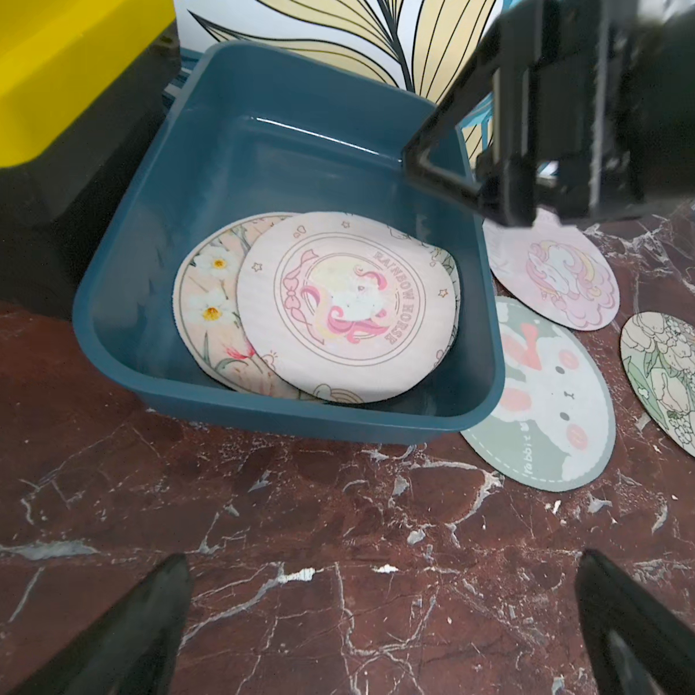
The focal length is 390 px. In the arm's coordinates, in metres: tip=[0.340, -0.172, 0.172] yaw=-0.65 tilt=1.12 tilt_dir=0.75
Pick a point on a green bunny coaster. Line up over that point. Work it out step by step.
Green bunny coaster: at (544, 398)
Where the gripper would land: (293, 608)
Error right in the picture: about 0.201 m
Error up in the picture: about 0.152 m
Picture right, in the arm's axes = (cos(yaw), sin(yaw)) = (cos(-0.65), sin(-0.65)) = (0.796, -0.605)
Picture up, in the arm's axes = (-sin(yaw), cos(yaw)) = (0.605, 0.796)
Move = error right * picture right + error up * picture up = 0.201 * (0.796, -0.605) + 0.152 * (0.605, 0.796) = (0.252, -0.001) m
New position = tip + move = (0.340, -0.172) + (0.252, -0.001) = (0.592, -0.173) m
Distance to move = sqrt(0.252^2 + (-0.001)^2) = 0.252 m
Lined up before moving (within 0.02 m)? 0.252 >= 0.02, so no
